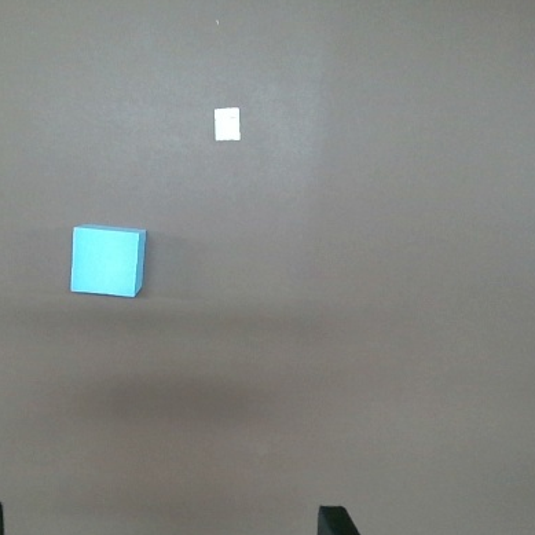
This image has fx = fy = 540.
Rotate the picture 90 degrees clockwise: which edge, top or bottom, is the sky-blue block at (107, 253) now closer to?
Top

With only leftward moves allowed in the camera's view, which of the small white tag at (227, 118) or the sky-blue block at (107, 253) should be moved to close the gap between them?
The small white tag

